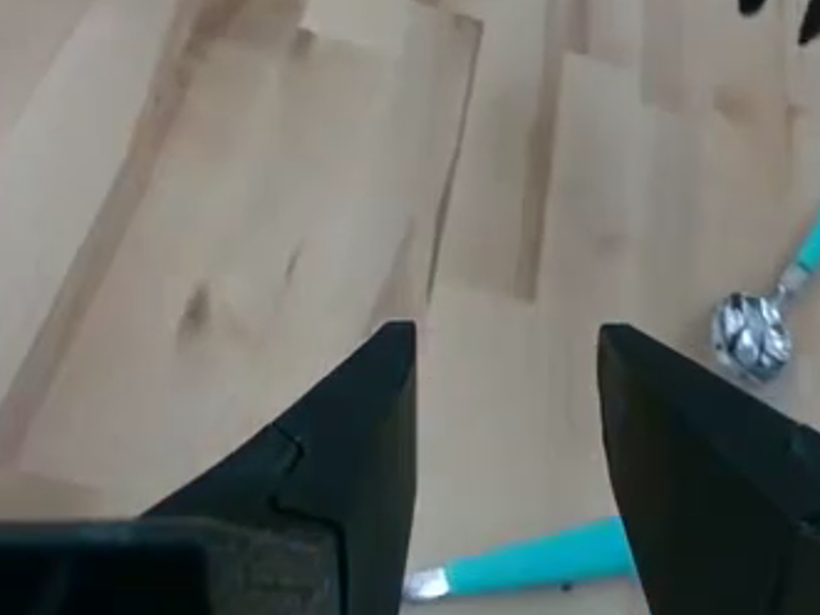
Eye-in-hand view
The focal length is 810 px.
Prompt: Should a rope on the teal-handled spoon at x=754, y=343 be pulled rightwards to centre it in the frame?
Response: No.

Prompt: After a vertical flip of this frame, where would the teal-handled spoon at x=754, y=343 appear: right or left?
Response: Right.

